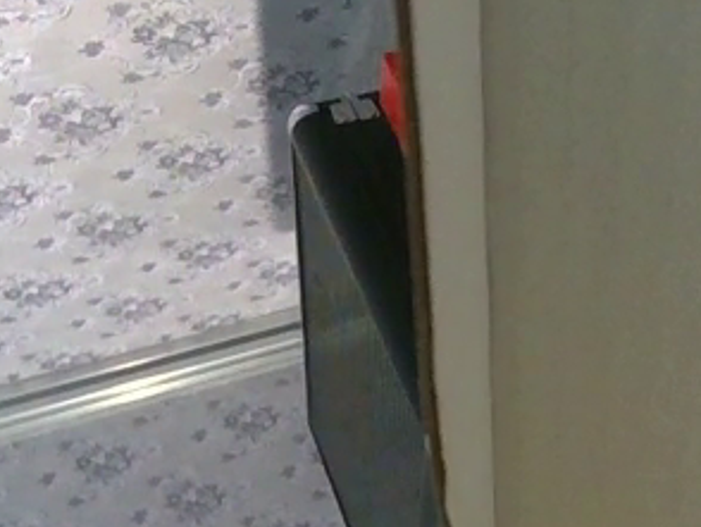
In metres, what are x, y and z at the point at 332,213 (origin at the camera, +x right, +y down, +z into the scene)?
(-0.007, -0.022, 0.421)

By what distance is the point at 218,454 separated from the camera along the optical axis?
84.4 centimetres

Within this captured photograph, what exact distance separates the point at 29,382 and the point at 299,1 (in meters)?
0.446

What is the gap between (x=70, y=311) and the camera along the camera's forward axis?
2.568ft

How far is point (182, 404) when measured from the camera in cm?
87.1

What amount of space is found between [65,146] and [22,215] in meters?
0.072

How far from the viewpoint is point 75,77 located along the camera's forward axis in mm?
585

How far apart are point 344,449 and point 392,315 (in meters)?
0.195

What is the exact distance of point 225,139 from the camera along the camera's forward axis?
66.9 cm

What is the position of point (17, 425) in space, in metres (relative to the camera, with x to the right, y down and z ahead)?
(-0.287, 0.143, 0.848)

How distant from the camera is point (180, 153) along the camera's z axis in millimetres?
667

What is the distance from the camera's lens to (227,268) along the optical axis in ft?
2.625

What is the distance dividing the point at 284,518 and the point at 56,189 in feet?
1.117

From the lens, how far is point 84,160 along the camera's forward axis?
2.116 ft

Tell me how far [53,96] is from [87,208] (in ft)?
0.370

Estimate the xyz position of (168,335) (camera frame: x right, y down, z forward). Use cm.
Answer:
(-16.0, 6.5, 85.7)

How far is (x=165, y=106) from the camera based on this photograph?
62.5 cm

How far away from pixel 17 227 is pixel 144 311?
16.1cm
